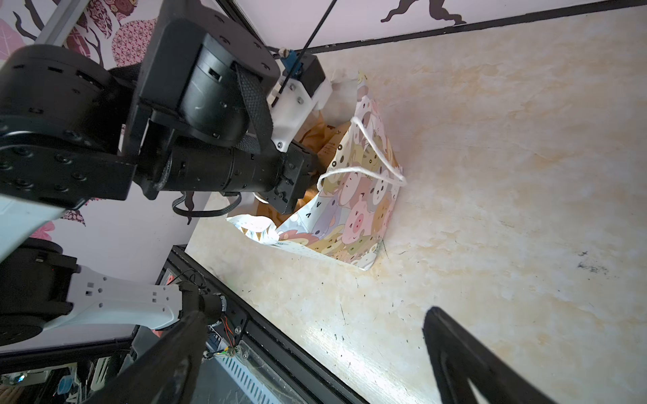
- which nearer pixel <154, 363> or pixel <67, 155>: pixel <154, 363>
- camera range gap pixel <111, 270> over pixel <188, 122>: 492 mm
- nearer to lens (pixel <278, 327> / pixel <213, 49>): pixel <213, 49>
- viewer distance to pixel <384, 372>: 361 mm
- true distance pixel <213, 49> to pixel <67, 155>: 97 mm
